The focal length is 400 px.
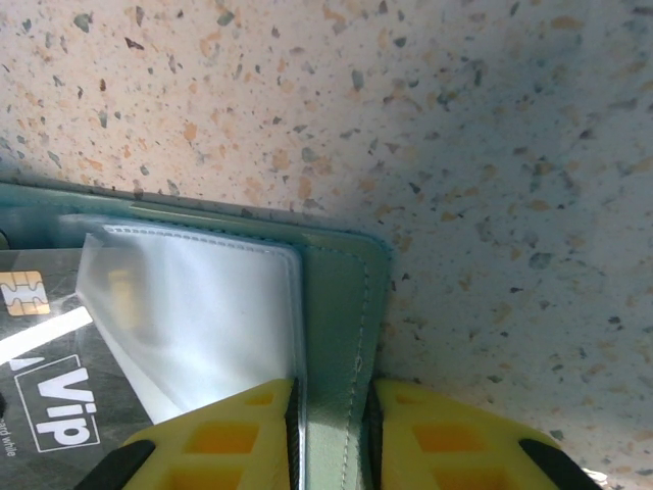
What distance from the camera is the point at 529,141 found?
0.06m

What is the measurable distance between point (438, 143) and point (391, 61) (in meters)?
0.01

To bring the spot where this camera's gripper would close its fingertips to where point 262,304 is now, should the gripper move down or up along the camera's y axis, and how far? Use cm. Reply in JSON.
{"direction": "up", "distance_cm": 2.3}

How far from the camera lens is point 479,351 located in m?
0.08

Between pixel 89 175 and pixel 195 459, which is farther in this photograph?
pixel 89 175

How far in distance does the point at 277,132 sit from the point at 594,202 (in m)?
0.06

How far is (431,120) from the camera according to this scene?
0.07 metres

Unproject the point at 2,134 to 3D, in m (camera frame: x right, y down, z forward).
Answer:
(-0.079, -0.028, 0.096)

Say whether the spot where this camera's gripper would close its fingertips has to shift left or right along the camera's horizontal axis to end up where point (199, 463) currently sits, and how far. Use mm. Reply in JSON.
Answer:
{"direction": "left", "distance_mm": 20}

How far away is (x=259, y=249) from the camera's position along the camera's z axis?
0.265 ft

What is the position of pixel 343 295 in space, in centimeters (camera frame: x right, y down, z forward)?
(0.3, 1.0, 8.2)

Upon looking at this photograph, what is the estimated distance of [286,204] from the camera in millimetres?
81

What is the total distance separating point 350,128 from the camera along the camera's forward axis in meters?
0.07

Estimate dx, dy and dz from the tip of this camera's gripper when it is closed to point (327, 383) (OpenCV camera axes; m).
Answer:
(-0.002, -0.004, -0.002)

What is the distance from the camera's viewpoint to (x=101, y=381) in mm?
101

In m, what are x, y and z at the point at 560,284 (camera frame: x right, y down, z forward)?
(0.041, 0.006, 0.070)

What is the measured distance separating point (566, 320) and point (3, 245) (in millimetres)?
127

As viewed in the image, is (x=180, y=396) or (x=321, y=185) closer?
(x=321, y=185)

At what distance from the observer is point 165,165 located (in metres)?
0.09

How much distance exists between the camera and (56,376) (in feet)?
0.33

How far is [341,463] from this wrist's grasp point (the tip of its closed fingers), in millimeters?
20

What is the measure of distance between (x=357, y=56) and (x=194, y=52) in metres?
0.03

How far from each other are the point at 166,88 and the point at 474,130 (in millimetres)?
59

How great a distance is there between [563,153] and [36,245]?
0.11m
